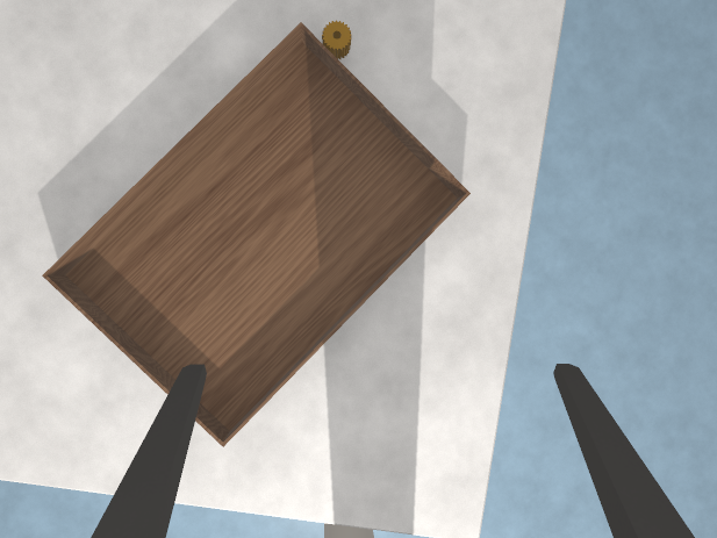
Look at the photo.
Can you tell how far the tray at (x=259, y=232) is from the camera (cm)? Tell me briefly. Roughly 46.3 centimetres from the viewpoint.
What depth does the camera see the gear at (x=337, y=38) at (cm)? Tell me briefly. I'd estimate 46.3 centimetres.
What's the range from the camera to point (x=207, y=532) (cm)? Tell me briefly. Close to 123.5 centimetres.
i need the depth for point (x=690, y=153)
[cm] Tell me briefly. 131.3 centimetres.
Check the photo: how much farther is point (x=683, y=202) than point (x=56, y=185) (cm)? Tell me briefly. Looks like 85.8 centimetres.
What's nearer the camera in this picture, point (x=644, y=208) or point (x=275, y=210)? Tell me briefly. The nearer one is point (x=275, y=210).
